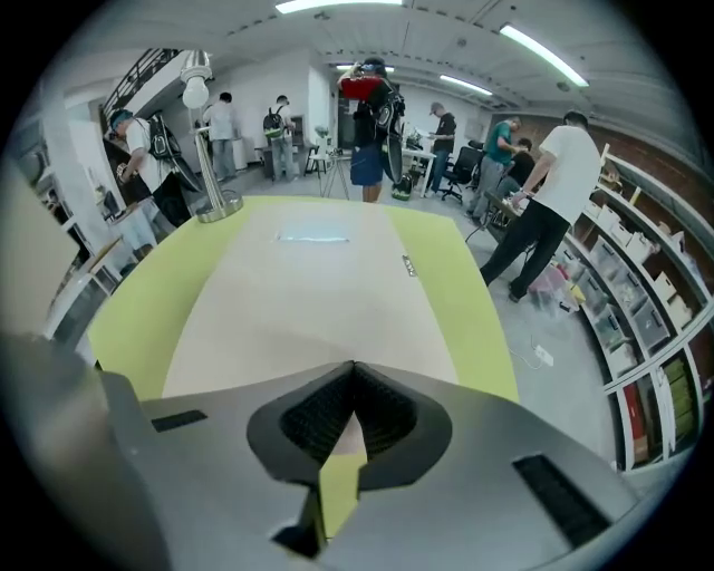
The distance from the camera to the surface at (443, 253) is 33 centimetres.
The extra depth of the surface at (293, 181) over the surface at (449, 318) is 280 centimetres.
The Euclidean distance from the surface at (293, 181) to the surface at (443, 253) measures 367 centimetres.
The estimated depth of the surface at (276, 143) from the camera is 244 centimetres.
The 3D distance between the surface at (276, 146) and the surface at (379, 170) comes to 248 centimetres.
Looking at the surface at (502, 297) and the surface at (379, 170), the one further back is the surface at (379, 170).
